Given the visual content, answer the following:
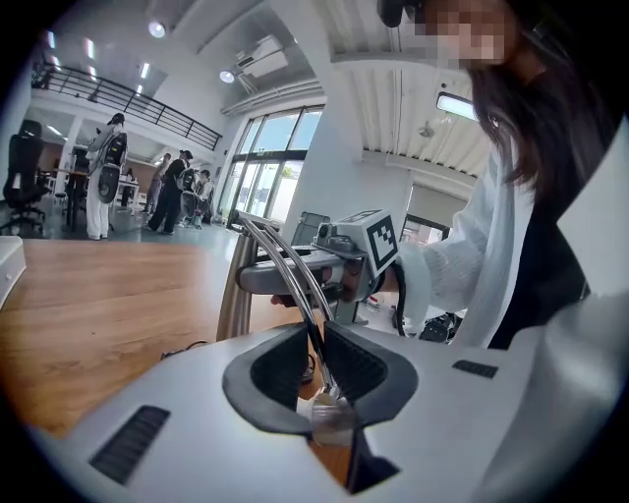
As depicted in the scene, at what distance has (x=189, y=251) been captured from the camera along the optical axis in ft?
2.053

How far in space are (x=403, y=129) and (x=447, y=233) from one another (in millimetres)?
2019

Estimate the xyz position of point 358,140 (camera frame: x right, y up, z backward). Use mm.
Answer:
(799, 2004, -2279)

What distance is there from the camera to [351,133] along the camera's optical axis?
2068 mm

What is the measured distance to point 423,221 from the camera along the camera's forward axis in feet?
8.060

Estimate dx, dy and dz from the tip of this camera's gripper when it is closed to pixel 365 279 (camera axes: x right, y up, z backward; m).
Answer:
(0.048, 0.022, -0.046)

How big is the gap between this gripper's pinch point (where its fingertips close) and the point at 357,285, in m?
0.060

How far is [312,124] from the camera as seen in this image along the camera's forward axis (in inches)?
140.93

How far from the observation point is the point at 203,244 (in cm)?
246.0

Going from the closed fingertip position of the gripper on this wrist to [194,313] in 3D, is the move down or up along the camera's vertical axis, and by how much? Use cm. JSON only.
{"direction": "down", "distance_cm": 10.1}

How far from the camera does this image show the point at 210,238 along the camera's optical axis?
2.979 meters

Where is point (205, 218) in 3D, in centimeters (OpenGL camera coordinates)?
(-372.4, 111.5, -438.8)

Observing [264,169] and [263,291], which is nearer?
[263,291]

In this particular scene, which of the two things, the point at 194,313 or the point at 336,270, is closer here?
the point at 336,270

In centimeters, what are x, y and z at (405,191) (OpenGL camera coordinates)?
(173.4, 114.2, -245.6)

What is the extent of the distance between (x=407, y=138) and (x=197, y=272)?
3063 mm

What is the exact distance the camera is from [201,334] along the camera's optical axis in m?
0.246

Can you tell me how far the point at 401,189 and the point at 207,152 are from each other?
22.506 ft

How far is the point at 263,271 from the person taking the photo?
0.402 ft

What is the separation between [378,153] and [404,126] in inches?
36.25

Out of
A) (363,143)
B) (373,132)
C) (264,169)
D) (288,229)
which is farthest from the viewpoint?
(264,169)

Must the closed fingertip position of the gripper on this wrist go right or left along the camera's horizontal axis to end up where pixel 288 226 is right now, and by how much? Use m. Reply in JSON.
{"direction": "left", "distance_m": 0.612}

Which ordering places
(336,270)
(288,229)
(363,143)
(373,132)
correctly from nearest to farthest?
(336,270) → (373,132) → (363,143) → (288,229)

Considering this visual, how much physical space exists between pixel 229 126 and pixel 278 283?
7.771 meters

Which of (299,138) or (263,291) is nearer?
(263,291)

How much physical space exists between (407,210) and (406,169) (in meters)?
0.824

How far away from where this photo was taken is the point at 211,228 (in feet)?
12.858
